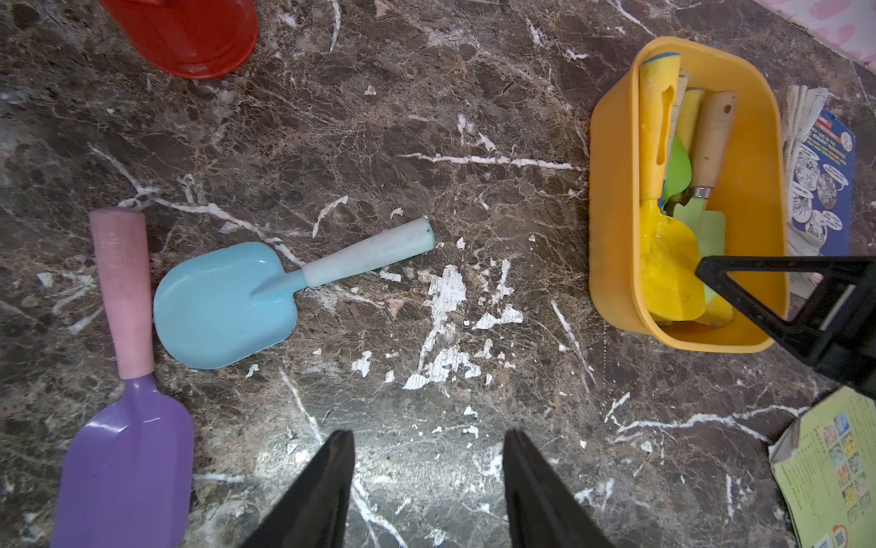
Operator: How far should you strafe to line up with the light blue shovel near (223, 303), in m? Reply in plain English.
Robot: 0.145 metres left, approximately.
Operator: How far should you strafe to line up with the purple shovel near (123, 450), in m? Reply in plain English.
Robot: 0.195 metres left, approximately.
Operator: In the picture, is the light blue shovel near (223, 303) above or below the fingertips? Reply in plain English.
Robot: The light blue shovel near (223, 303) appears above the fingertips in the picture.
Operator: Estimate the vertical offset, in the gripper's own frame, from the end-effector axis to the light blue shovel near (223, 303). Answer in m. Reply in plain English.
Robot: The gripper should go 0.029 metres down.
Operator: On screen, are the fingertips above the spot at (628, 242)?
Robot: No.
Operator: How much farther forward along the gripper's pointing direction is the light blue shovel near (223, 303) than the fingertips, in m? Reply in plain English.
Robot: Close to 0.124 metres.
